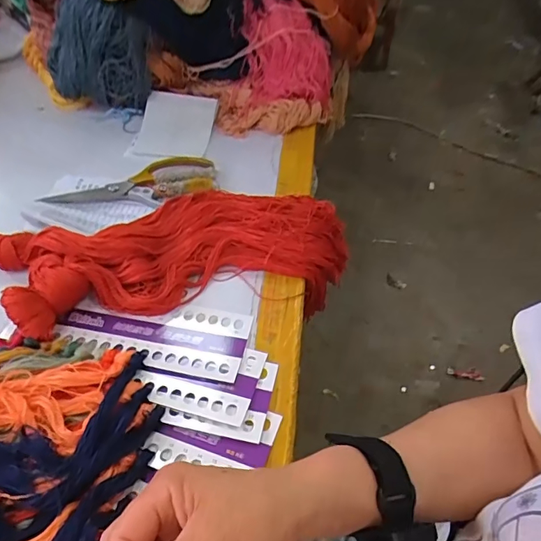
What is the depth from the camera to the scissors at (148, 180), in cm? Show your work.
Edges: (37, 201), (209, 161)
Physical size across the line of sight ≈ 22.7 cm
Apparent size = sqrt((209 - 37)^2 + (201 - 161)^2) = 177 px
Focal length ≈ 460 px
Depth = focal length * physical size / apparent size = 460 * 22.7 / 177 = 59.0 cm
